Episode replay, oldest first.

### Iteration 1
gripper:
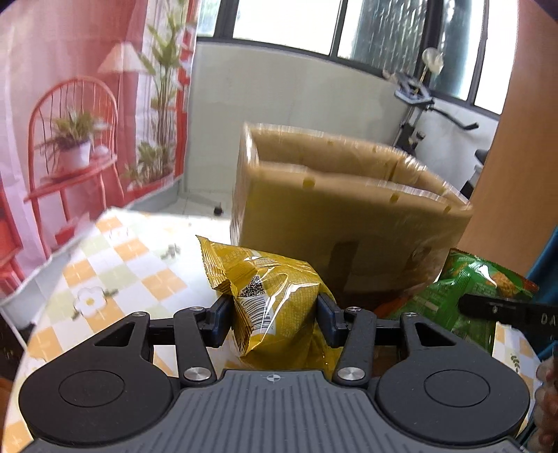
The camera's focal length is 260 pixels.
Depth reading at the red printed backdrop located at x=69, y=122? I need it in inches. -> roughly 23.9 inches
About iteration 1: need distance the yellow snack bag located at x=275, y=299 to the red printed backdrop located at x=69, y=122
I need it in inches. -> roughly 36.8 inches
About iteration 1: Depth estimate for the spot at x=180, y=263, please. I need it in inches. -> roughly 14.4 inches

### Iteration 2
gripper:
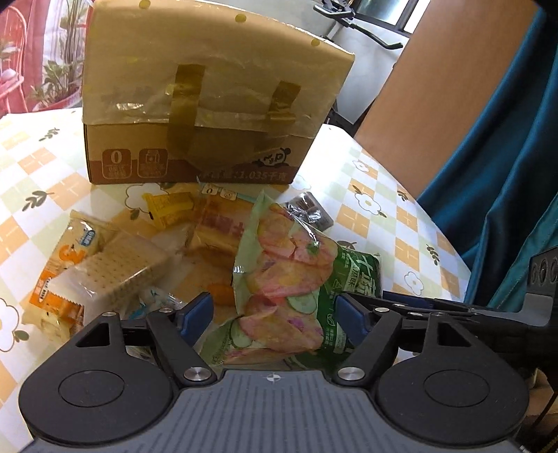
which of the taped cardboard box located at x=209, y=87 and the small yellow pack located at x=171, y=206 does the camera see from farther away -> the small yellow pack
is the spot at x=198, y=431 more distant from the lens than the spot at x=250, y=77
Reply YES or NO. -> NO
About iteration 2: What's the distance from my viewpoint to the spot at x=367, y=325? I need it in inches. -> roughly 3.8 inches
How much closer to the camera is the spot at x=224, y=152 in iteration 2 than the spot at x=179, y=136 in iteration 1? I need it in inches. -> 35.5 inches

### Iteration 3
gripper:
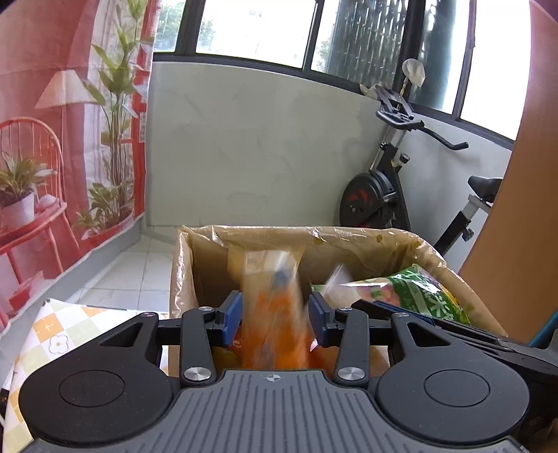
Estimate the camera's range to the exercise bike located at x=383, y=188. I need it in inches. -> roughly 55.0 inches
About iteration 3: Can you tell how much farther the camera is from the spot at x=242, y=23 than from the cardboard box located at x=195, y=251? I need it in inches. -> roughly 42.1 inches
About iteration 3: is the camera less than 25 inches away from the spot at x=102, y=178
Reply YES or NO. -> NO
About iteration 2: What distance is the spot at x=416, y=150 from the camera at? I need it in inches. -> roughly 22.7 inches
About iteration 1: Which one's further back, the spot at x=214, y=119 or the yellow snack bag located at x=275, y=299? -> the spot at x=214, y=119
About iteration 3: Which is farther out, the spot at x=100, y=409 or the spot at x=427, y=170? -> the spot at x=427, y=170
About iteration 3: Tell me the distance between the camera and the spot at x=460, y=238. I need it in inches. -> roughly 36.1 inches
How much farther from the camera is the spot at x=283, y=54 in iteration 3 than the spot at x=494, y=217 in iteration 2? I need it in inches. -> 46.3 inches
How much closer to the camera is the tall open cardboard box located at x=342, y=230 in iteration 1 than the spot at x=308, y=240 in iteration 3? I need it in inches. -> 2.3 inches
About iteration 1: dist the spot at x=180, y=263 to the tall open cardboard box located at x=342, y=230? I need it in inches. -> roughly 10.1 inches
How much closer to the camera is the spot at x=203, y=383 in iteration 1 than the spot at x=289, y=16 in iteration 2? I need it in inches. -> 48.5 inches
